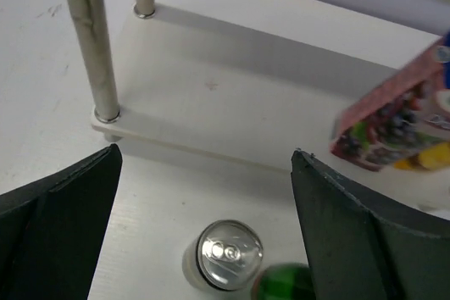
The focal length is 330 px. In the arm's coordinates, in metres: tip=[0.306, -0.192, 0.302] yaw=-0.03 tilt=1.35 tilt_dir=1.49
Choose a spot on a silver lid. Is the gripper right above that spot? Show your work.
Silver lid: pixel (225, 253)
Spot straight below the gripper: (159, 234)
Offset right in the image: about 0.045 m
Offset up in the image: about -0.030 m
Image right, in the arm's axes = (cos(yaw), sin(yaw)) = (cos(-0.03), sin(-0.03)) = (1.000, -0.030)
Image up, in the arm's axes = (-sin(yaw), cos(yaw)) = (0.030, 1.000)
Move = offset right * image right + offset up * image up = 0.045 * (1.000, -0.030) + (-0.030) * (0.030, 1.000) = (0.044, -0.031) m
New position = tip + move = (0.306, -0.192) + (0.044, -0.031) = (0.350, -0.223) m
Distance to move = sqrt(0.044^2 + (-0.031)^2) = 0.054 m
Lined up (within 0.02 m)? 0.054 >= 0.02, so no
